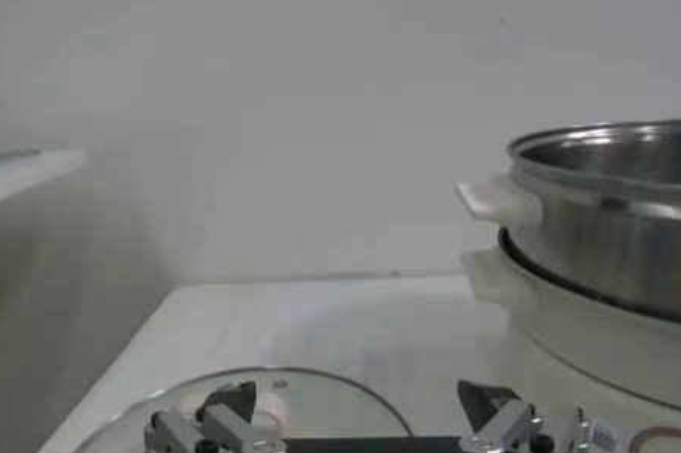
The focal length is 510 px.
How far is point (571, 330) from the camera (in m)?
0.316
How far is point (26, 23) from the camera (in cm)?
62.0
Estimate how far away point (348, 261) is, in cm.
72.3
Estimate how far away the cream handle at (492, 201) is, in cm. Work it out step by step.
Real span ≈ 5.0 cm
Opposite edges: (463, 201), (540, 201)
Apparent span = 540 - 463 = 77 px
Depth = focal length × real span / apparent span = 510 × 5.0 / 77 = 33.1 cm
